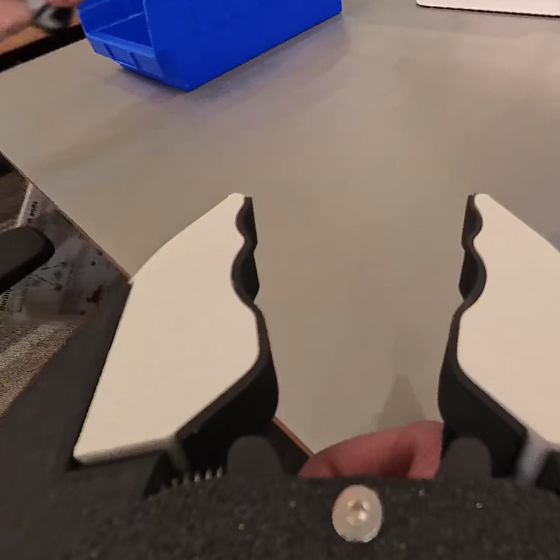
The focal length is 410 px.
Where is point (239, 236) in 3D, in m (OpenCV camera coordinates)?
(-0.009, -0.011, 0.106)

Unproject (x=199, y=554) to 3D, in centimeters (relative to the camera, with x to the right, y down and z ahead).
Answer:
(-0.8, 3.0, 5.3)

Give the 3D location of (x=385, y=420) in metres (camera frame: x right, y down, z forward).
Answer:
(0.047, 0.060, 0.184)

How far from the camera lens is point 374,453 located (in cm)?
15.6

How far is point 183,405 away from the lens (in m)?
0.073

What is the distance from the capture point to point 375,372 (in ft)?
0.653

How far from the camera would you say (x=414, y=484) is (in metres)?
0.054

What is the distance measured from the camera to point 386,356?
0.202 metres

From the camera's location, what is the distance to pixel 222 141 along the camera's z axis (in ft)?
1.275

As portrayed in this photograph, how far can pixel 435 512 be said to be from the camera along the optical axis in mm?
51

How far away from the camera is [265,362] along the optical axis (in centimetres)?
7.6

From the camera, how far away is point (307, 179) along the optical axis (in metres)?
0.312
